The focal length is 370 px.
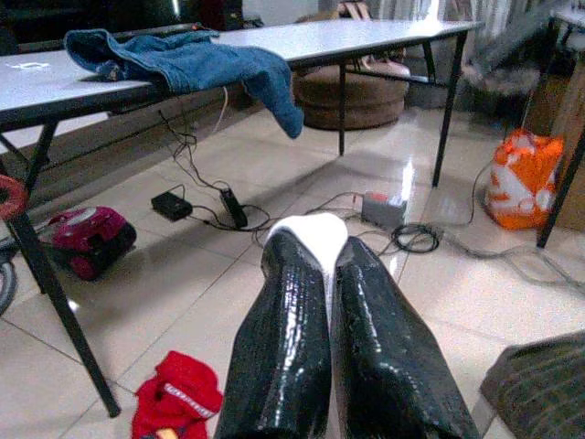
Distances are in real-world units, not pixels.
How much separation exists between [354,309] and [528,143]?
56.37 inches

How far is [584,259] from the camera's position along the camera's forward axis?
1161 millimetres

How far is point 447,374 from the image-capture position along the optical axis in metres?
0.062

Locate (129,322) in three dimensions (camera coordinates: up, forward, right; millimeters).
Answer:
(-292, 1018, -451)

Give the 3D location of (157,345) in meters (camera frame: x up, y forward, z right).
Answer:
(-0.332, 0.952, -0.348)

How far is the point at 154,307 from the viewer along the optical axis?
1060 millimetres

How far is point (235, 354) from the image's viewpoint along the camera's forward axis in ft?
0.213

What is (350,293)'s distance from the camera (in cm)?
7.3

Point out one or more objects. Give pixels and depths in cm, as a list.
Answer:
- orange-and-white bag [515,180]: 120.1 cm
- dark red appliance [87,240]: 112.5 cm

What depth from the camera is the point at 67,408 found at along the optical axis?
823 mm

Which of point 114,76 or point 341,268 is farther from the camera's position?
point 114,76

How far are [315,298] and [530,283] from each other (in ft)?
4.079

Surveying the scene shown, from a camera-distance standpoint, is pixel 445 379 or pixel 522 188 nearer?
pixel 445 379

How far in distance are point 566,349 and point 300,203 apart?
1.105 m

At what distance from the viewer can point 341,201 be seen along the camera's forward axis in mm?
1490

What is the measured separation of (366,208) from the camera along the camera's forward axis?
134.0cm

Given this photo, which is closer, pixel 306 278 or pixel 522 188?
pixel 306 278

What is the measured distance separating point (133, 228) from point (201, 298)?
400 mm
